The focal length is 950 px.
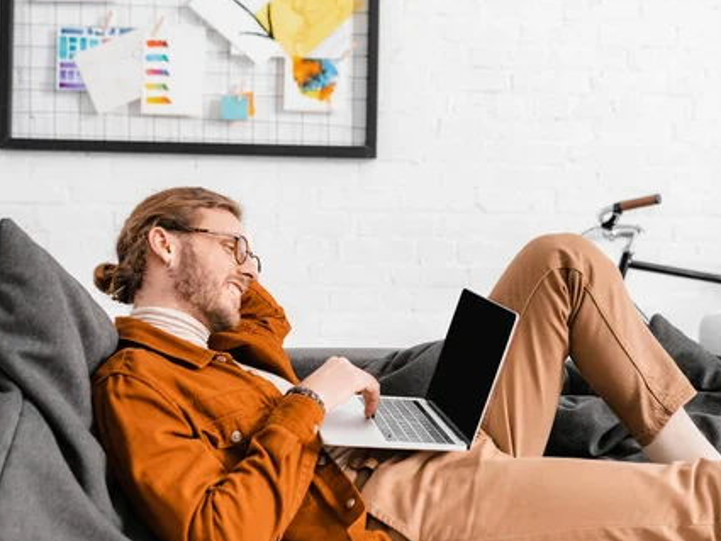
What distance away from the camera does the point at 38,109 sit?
3.07m

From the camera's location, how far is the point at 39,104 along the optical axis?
307 cm

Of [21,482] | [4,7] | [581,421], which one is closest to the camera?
[21,482]

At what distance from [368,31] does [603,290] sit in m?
1.61

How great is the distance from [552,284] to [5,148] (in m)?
2.04

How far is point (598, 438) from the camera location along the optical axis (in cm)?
186

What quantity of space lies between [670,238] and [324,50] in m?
1.28

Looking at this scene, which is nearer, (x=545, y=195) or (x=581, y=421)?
(x=581, y=421)

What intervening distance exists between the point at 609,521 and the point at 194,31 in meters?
2.23

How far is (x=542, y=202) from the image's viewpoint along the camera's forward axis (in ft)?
10.1

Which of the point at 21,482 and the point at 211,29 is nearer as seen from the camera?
the point at 21,482

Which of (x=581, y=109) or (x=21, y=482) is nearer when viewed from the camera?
(x=21, y=482)

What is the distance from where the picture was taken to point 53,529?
1.24m

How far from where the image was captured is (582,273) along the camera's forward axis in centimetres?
170

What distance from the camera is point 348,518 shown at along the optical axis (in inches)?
54.4

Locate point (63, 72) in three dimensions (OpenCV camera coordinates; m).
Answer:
(-0.93, -0.62, 3.06)

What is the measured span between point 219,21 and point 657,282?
5.42 ft

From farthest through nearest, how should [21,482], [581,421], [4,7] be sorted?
1. [4,7]
2. [581,421]
3. [21,482]

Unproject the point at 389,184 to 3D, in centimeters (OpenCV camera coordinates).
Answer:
(9, -28, 308)

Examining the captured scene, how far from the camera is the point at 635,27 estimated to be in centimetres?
307

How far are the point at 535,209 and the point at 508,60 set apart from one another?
0.49 meters

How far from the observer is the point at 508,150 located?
10.1ft

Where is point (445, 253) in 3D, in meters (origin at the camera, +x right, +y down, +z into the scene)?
(0.28, -0.06, 3.09)
